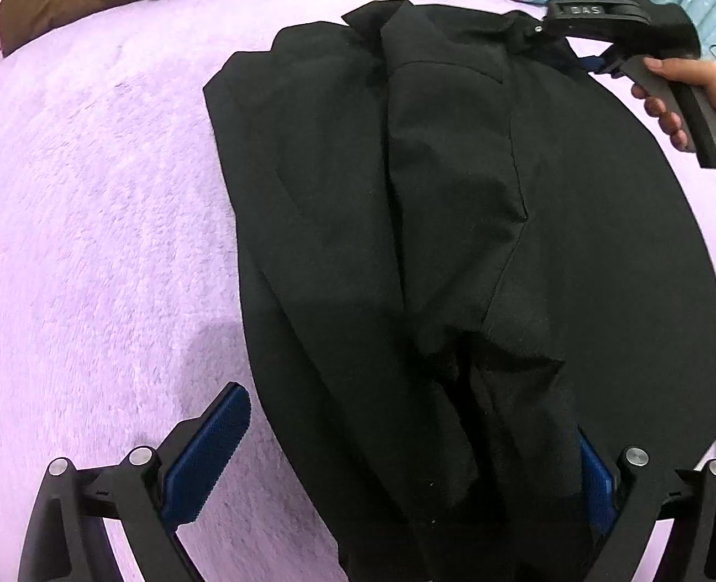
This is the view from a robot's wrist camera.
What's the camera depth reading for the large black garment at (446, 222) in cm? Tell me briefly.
Estimated at 11.6 cm.
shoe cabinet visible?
No.
